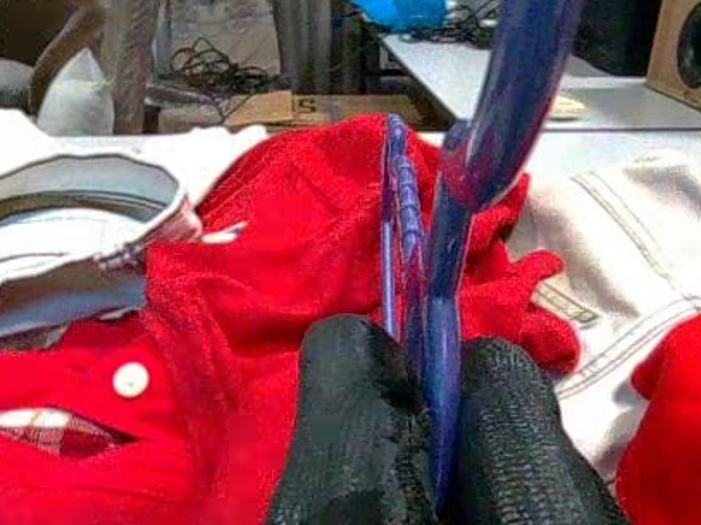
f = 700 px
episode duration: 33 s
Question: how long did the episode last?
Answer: The episode lasted 33 s.

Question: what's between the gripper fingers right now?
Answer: a blue plastic hanger

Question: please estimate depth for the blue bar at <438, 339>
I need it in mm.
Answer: Around 80 millimetres

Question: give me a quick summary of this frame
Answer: Two black gripper fingers are over a table of red and white clothes, with a speaker, cables and cardboard in the background.

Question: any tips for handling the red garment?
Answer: Pinch a fold of the fabric gently and lift slowly so it doesn't snag or drag the other clothes.

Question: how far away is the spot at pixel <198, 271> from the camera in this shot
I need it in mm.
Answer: Around 260 millimetres

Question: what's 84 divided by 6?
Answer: 14

